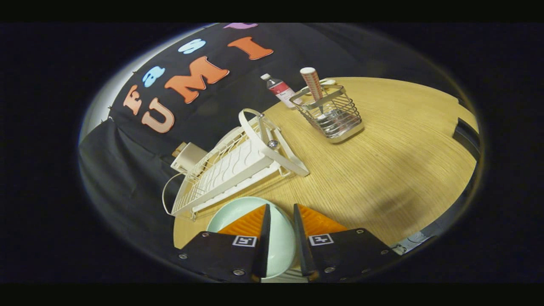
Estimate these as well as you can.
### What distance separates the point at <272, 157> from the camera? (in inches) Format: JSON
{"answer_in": 6.9}

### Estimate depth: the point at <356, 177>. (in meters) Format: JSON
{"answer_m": 0.151}

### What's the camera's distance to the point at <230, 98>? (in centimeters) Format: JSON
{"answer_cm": 67.1}

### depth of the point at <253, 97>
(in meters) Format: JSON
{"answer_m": 0.684}

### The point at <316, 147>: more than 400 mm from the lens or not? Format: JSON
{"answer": false}

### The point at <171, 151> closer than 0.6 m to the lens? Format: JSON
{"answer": false}

